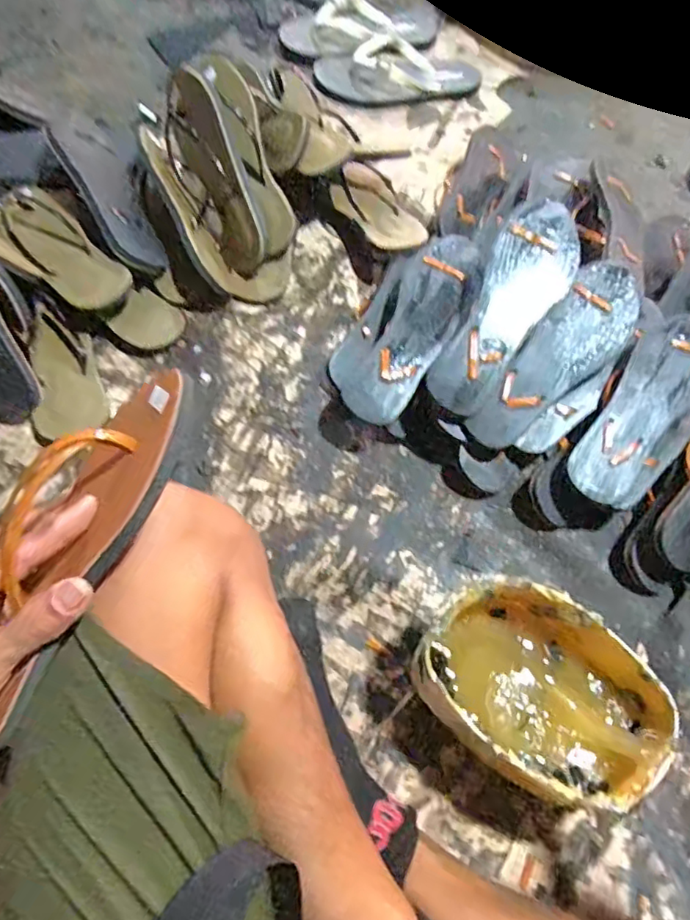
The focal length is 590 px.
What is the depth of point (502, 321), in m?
0.598
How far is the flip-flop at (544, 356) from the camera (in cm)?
62.9
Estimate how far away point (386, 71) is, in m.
0.908
